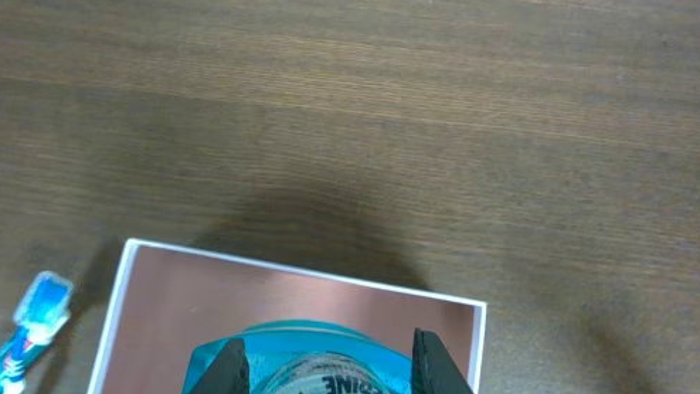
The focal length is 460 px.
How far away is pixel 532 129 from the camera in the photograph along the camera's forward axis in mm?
364

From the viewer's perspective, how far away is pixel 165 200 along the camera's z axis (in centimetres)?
33.4

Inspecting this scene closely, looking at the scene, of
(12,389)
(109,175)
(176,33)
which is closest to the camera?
(12,389)

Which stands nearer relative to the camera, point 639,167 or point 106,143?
point 106,143

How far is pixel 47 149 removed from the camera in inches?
13.19

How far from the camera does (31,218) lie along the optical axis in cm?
32.3

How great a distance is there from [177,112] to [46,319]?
6.82 inches

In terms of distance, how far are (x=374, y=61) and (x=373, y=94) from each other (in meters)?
0.028

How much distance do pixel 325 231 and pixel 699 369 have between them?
0.892ft

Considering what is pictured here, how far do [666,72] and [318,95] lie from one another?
273 mm

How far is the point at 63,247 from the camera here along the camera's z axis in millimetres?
321

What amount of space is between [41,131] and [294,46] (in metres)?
0.210

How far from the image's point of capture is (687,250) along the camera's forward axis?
1.156 feet

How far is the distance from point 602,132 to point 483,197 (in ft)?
0.351

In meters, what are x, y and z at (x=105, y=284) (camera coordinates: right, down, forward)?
(-0.178, 0.064, 0.318)

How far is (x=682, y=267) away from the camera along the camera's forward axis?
35.0 centimetres

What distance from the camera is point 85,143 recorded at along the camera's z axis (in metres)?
0.338

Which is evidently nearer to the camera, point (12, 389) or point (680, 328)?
point (12, 389)

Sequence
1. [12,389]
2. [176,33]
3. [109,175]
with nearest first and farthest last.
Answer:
[12,389]
[109,175]
[176,33]

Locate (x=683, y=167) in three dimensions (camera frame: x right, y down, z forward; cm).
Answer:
(24.8, -2.2, 36.5)

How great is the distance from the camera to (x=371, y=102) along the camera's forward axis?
360 mm

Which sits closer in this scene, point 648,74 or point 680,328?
point 680,328

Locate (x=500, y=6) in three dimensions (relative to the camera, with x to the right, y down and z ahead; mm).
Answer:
(121, -155, 384)
